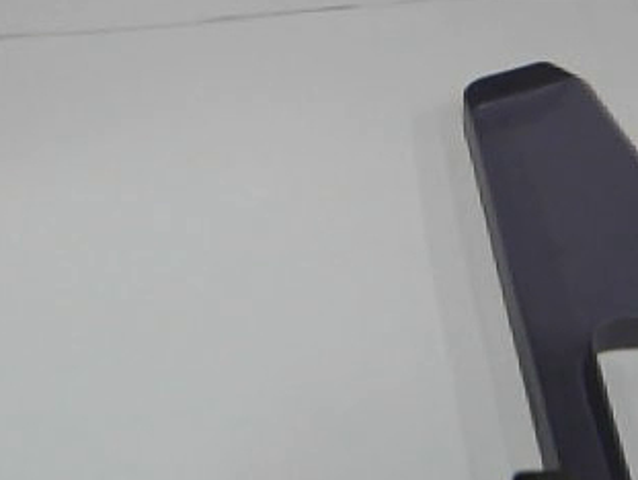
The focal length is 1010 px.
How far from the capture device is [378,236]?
52.8 cm

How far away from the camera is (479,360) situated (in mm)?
470

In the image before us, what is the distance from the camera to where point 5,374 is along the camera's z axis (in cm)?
46.5

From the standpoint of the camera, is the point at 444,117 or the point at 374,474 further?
the point at 444,117

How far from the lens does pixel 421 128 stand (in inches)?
23.29

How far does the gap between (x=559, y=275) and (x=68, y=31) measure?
363 mm

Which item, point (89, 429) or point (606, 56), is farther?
point (606, 56)

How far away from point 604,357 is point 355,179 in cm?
16.5

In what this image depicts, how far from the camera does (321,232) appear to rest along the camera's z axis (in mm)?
531

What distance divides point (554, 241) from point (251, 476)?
204 millimetres

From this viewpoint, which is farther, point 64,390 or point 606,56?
point 606,56

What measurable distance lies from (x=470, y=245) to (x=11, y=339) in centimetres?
23.5

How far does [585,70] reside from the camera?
0.626 meters

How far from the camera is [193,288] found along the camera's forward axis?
1.653 feet

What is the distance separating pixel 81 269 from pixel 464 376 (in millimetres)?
200

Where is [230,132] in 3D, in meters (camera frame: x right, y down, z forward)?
(-0.052, -0.063, 0.592)

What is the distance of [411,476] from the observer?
16.75 inches

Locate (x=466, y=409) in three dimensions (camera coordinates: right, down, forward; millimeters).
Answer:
(64, 74, 450)

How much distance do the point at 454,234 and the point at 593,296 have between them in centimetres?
7.4

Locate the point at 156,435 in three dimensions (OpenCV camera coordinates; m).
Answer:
(-0.072, 0.087, 0.440)

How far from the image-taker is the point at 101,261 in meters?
0.519
